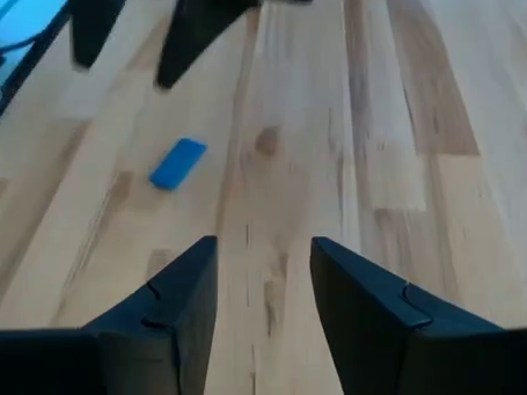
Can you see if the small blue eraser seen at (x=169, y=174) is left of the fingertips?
Yes

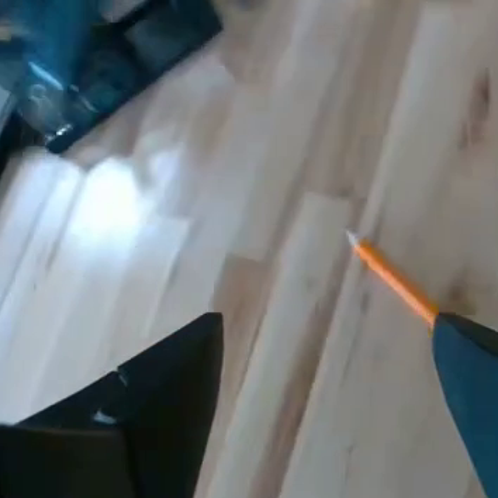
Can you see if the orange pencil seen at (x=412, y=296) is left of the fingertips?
No

